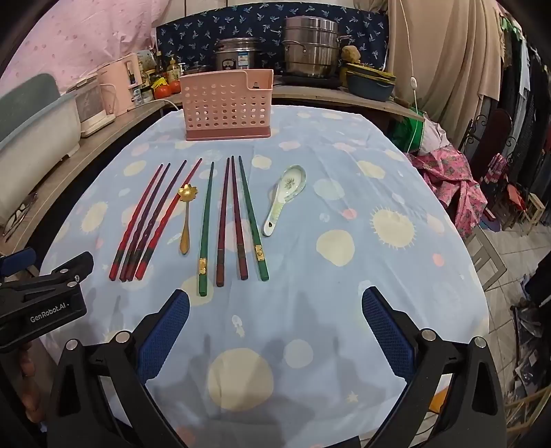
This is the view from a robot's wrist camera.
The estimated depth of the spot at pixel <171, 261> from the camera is 210 mm.
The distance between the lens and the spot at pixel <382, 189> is 307 mm.
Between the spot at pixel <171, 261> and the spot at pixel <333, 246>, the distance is 178 mm.
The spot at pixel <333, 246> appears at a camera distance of 230 mm.
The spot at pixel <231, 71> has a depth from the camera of 306 mm.
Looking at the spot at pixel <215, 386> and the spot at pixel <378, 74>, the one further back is the spot at pixel <378, 74>.
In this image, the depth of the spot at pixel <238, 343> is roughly 157 mm.
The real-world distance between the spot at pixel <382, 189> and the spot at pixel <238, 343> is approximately 297 mm.
